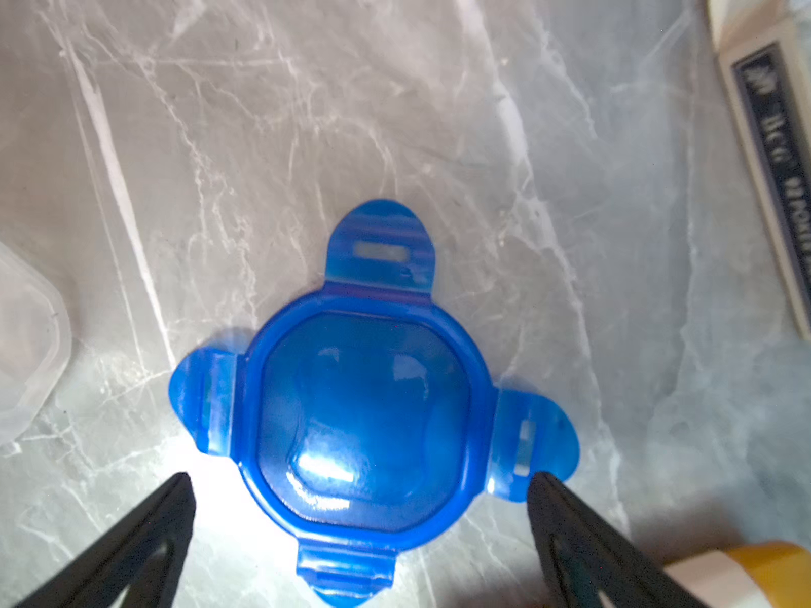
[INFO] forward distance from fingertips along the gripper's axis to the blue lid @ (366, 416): 0.9 in
